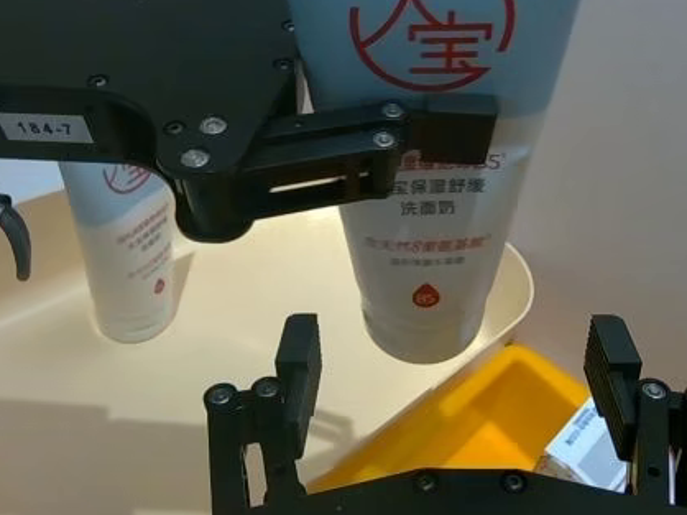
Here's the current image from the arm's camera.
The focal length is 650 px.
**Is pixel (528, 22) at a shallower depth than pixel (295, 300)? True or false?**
true

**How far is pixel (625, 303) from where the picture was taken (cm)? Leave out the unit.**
38

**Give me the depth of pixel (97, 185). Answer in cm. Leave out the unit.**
34

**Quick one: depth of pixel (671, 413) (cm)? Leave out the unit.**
14

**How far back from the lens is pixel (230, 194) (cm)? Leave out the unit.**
14

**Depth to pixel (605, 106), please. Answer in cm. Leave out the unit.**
34

